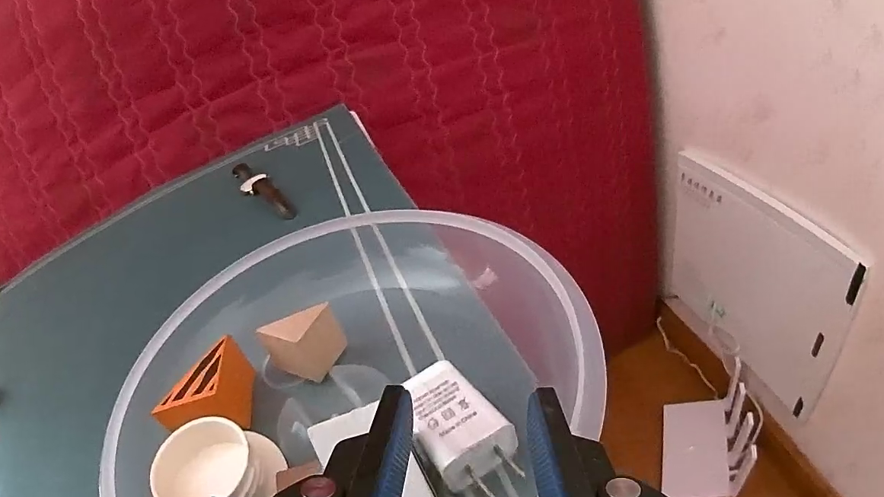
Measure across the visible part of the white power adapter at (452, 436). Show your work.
Actual size ≈ 3.0 cm
Endpoints: (425, 457), (493, 406)
Apparent size = sqrt((493 - 425)^2 + (457 - 406)^2) = 85 px
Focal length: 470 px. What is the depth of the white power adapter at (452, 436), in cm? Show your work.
Depth = focal length * actual size / apparent size = 470 * 3.0 / 85 = 16.6 cm
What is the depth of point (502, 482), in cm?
16.1
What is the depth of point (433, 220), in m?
0.249
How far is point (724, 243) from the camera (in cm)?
71.6
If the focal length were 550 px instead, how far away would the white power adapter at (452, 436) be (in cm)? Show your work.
Depth = focal length * actual size / apparent size = 550 * 3.0 / 85 = 19.4 cm
